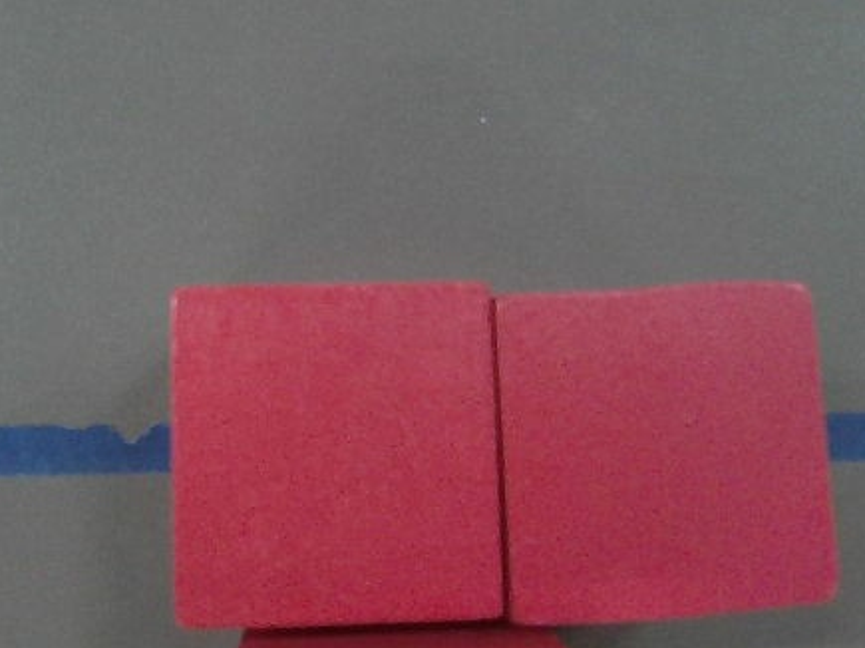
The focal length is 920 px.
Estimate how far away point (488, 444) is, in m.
0.139
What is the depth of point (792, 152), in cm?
19.9
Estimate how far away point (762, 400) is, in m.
0.143
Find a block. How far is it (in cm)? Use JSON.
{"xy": [667, 454], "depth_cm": 14.1}
